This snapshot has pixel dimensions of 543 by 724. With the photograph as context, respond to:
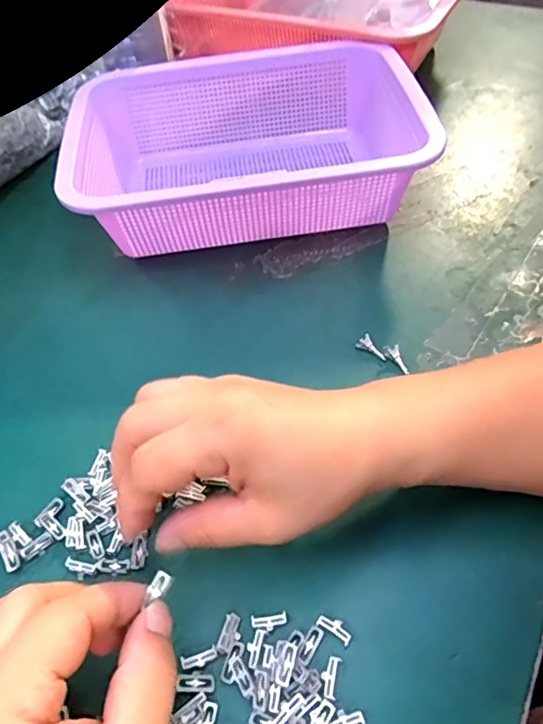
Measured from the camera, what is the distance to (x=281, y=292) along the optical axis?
14.73 inches

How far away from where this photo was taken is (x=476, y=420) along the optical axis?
0.22 m

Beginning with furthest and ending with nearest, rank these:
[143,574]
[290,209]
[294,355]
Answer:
[290,209] > [294,355] > [143,574]

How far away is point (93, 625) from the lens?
0.611ft

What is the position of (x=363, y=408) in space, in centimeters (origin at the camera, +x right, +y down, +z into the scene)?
(3.9, 2.0, 22.1)

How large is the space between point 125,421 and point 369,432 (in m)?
0.10

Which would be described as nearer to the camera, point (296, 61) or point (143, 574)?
point (143, 574)

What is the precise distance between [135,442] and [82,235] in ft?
0.85

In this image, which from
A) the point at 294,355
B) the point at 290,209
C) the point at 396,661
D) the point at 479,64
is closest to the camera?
the point at 396,661

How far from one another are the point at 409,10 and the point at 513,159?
0.21 m

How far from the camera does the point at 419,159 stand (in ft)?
1.11

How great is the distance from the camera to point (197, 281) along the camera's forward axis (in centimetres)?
38.6

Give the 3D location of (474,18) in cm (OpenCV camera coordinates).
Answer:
(22.6, -38.3, 58.2)

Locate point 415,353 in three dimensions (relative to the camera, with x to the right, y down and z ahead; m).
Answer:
(0.092, -0.006, 0.334)

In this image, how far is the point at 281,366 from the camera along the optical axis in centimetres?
33.5

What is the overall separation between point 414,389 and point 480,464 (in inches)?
1.67

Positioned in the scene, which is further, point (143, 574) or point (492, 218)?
point (492, 218)

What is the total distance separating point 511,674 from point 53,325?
33.7 centimetres

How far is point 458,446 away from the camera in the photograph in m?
0.22

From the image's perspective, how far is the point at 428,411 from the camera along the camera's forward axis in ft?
0.73

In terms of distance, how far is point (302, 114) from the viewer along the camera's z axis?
47.5 cm

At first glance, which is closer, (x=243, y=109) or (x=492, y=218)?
(x=492, y=218)

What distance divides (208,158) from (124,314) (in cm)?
19.9
